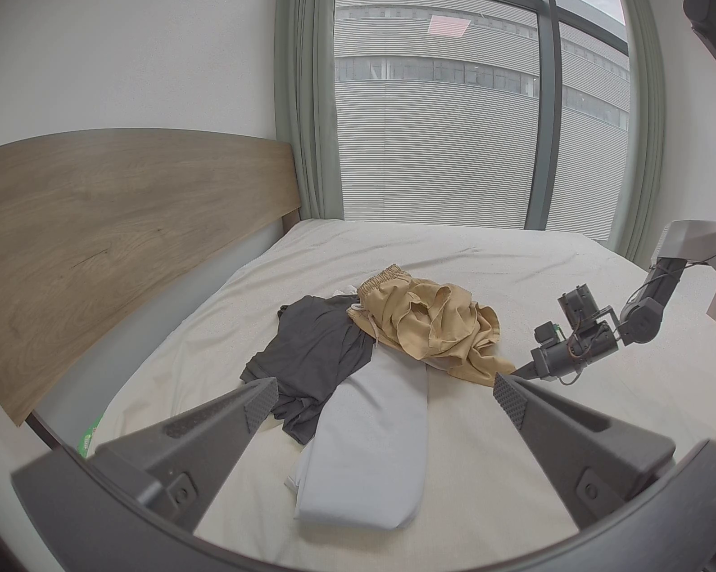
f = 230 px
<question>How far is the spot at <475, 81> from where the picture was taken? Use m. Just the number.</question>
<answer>1.008</answer>
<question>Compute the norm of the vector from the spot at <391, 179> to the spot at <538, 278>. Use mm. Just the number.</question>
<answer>1031</answer>
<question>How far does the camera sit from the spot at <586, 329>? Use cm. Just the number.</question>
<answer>24.6</answer>
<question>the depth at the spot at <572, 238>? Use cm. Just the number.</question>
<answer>110.1</answer>
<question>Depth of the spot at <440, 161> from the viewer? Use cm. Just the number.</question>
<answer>127.9</answer>
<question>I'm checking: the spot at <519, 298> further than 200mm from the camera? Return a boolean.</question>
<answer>True</answer>
